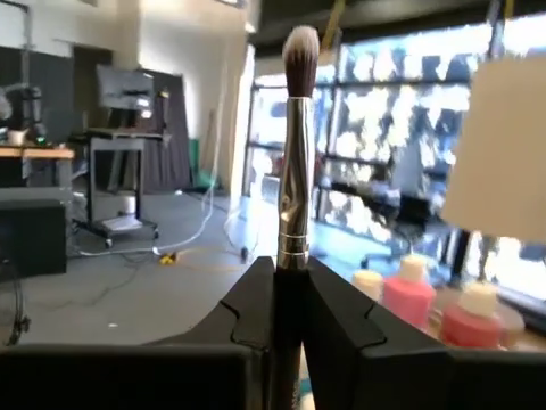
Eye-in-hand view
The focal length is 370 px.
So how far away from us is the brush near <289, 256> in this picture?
About 9.1 cm.
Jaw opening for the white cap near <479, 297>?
About 3.2 cm.
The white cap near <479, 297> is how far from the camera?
About 32.4 cm.
